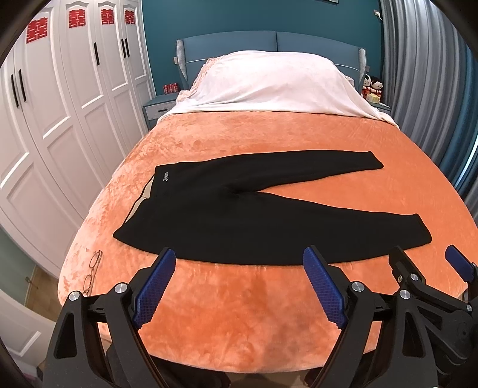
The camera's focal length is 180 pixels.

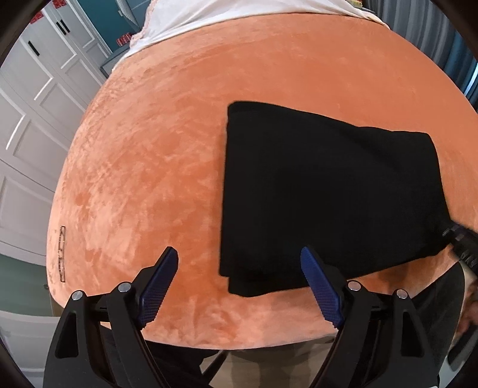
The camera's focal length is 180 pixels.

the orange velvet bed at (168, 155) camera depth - 0.29 m
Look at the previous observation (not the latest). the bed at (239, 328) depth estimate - 0.29 m
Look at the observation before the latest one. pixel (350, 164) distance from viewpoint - 0.64 m
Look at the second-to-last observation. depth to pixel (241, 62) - 1.12 m
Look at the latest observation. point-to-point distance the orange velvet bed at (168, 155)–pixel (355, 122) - 0.33 m
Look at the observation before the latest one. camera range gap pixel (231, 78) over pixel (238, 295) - 0.79 m
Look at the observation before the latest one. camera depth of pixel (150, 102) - 1.70 m
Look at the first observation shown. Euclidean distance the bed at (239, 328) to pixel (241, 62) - 1.52 m
